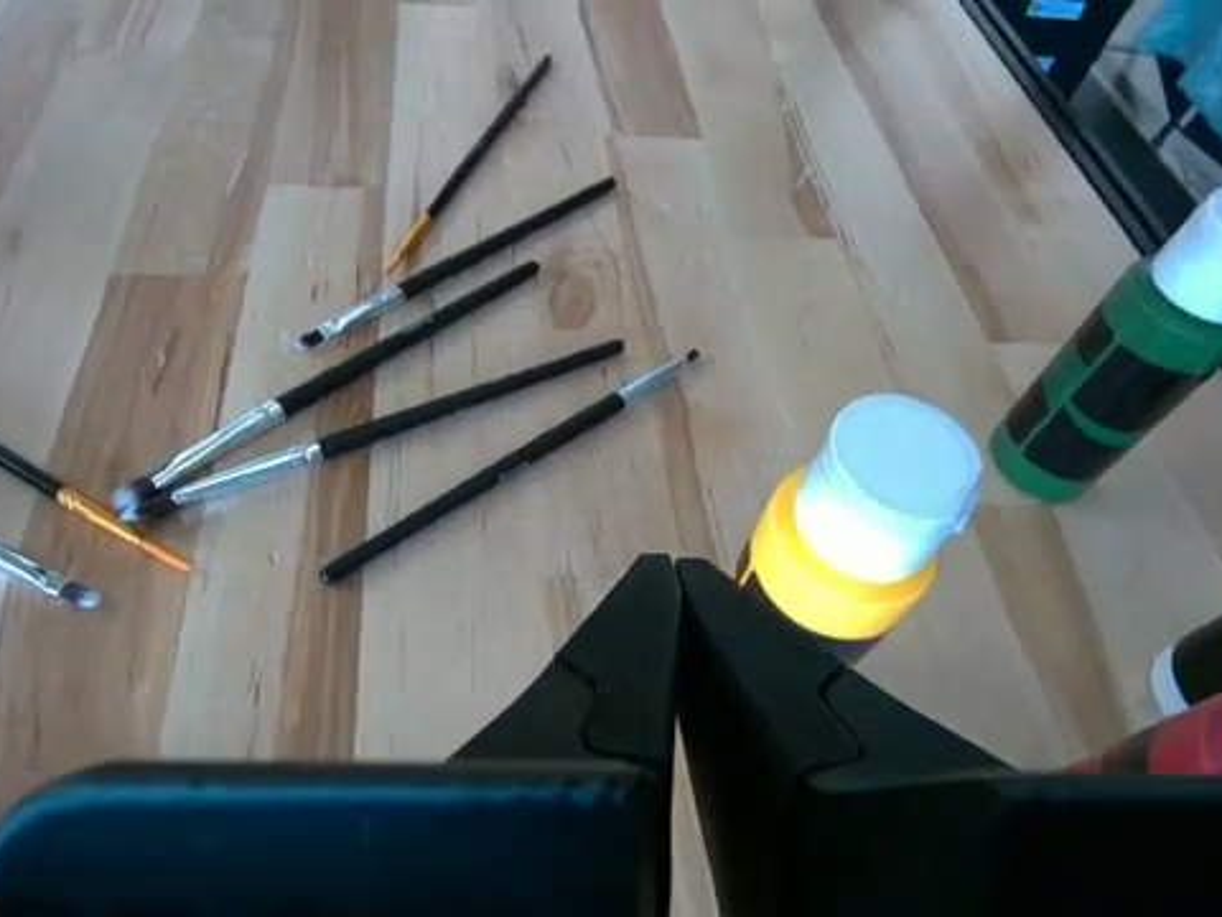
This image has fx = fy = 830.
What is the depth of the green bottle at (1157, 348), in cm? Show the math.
Physical span ≈ 3.3 cm
Endpoints: (1104, 295), (1194, 385)
Span in pixels = √((1194 - 1104)² + (385 - 295)²) = 127 px
Distance from the camera = focal length × physical span / span in pixels = 830 × 3.3 / 127 = 21.6 cm
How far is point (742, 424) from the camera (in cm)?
26.6
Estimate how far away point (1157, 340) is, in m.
0.21
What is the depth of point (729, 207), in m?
0.33
